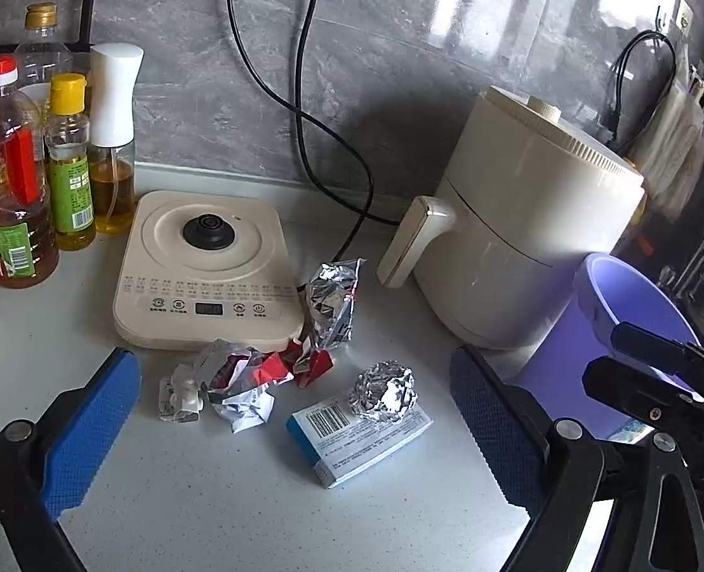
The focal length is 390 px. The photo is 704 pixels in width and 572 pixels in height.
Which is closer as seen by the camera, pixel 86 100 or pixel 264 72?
pixel 86 100

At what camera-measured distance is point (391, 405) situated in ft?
0.924

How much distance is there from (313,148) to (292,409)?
0.313 metres

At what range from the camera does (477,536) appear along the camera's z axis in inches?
10.61

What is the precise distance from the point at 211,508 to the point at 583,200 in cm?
39.4

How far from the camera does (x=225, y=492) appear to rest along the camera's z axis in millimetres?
240

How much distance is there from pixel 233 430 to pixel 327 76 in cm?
38.0

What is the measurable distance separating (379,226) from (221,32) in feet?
1.099

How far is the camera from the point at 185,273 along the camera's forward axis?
0.344 metres

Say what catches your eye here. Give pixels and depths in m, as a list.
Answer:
- speckled tabletop [230,533]: 0.219 m

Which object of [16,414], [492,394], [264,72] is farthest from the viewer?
[264,72]

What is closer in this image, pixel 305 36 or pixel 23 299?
pixel 23 299

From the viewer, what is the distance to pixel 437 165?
53.0 centimetres

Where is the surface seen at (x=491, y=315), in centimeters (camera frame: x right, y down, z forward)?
(15.1, 3.4, 40.3)

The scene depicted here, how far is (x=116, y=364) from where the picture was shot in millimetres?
91

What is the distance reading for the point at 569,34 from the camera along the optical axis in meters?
0.424

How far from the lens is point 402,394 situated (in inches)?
11.24

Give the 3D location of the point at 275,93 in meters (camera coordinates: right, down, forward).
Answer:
(-0.083, -0.219, 0.402)
